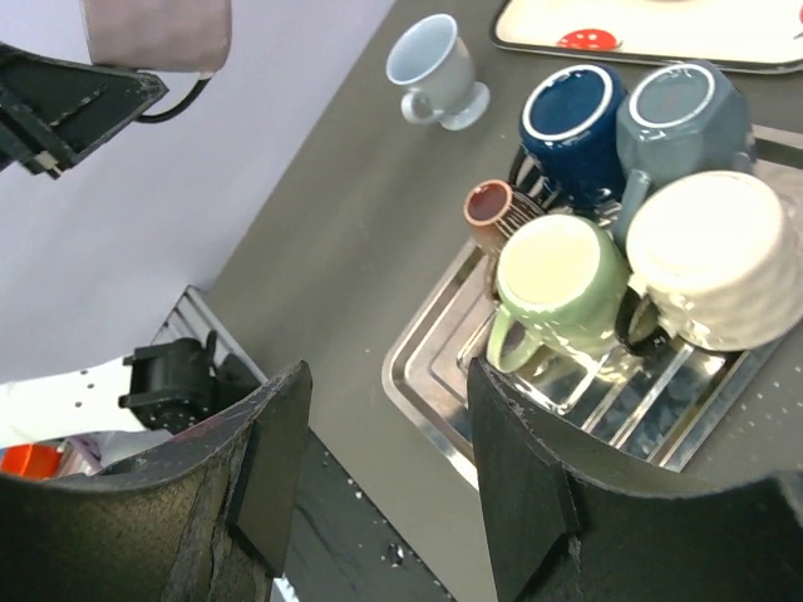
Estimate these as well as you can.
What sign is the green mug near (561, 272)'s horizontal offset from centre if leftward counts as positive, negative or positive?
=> negative
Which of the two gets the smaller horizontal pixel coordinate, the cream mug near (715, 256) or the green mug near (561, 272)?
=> the green mug
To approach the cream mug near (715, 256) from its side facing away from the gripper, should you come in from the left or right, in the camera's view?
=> right
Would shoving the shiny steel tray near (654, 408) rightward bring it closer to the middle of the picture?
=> no
